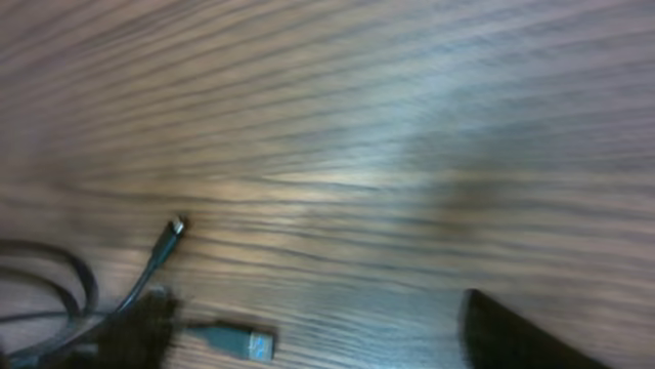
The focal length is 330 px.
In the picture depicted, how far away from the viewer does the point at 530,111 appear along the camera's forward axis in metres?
0.132

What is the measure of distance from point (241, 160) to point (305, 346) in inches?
3.98

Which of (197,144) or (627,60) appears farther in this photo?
(197,144)

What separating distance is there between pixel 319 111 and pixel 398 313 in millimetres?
101

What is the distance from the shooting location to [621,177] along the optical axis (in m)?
0.124

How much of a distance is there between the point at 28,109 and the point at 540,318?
1.029 feet

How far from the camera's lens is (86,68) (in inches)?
7.85

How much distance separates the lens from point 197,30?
0.175 meters

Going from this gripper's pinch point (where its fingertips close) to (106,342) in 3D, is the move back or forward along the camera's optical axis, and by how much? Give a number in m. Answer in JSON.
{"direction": "back", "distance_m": 0.030}

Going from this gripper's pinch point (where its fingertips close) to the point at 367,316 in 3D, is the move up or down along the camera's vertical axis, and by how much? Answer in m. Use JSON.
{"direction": "down", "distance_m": 0.029}

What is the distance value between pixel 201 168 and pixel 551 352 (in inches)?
6.52

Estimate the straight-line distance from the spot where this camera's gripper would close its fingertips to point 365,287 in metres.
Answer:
0.067

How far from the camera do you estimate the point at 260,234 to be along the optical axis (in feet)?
0.564

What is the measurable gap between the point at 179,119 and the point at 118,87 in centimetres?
4.8

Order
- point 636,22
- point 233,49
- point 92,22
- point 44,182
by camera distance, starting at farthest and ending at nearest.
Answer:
1. point 44,182
2. point 92,22
3. point 233,49
4. point 636,22

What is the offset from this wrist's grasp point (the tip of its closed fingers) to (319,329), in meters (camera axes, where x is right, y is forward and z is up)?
(-0.002, 0.071, -0.038)

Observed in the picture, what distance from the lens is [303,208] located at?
0.537 ft

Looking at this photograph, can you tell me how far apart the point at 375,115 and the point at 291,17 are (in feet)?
0.206

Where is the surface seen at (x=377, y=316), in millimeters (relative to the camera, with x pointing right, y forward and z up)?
(25, 157, -63)

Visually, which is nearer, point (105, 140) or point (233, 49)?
point (233, 49)

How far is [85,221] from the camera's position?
8.21 inches

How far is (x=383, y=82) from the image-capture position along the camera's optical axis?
0.486 feet

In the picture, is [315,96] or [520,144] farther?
[315,96]

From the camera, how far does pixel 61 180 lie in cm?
21.2

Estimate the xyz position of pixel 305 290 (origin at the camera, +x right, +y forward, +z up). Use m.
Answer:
(-0.009, 0.167, -0.054)

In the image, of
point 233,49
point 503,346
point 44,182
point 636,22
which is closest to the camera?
point 503,346

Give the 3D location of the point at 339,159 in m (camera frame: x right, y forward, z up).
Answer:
(0.007, 0.157, 0.011)
